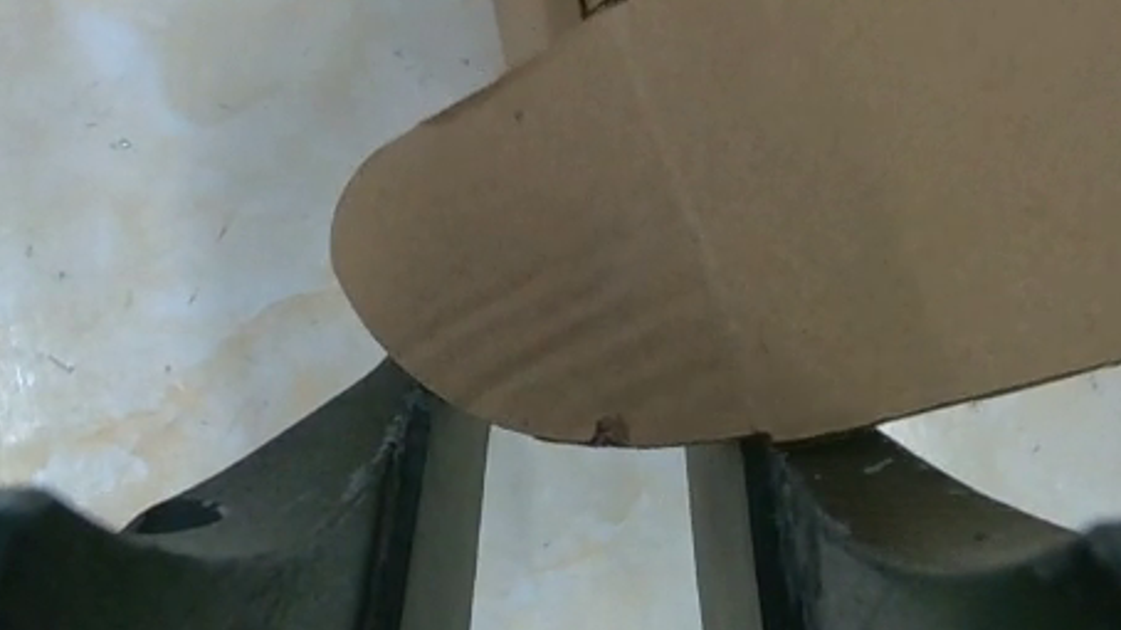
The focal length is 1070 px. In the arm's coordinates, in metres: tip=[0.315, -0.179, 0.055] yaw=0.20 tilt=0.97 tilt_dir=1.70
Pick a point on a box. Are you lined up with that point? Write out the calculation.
Box: pixel (1058, 65)
Going straight down, the gripper lands at: (585, 314)
Gap right in the image ≈ 0.055 m
Gap up in the image ≈ 0.031 m
Image right, in the arm's axes = (cos(yaw), sin(yaw)) = (cos(0.20), sin(0.20)) = (0.980, 0.199)
Image up, in the arm's axes = (-sin(yaw), cos(yaw)) = (-0.199, 0.980)
Move = gap right * image right + gap up * image up = 0.055 * (0.980, 0.199) + 0.031 * (-0.199, 0.980) = (0.048, 0.041) m
New position = tip + move = (0.315, -0.179) + (0.048, 0.041) = (0.363, -0.138) m
Distance to move = sqrt(0.048^2 + 0.041^2) = 0.063 m
Lined up (within 0.02 m)? 0.063 >= 0.02, so no
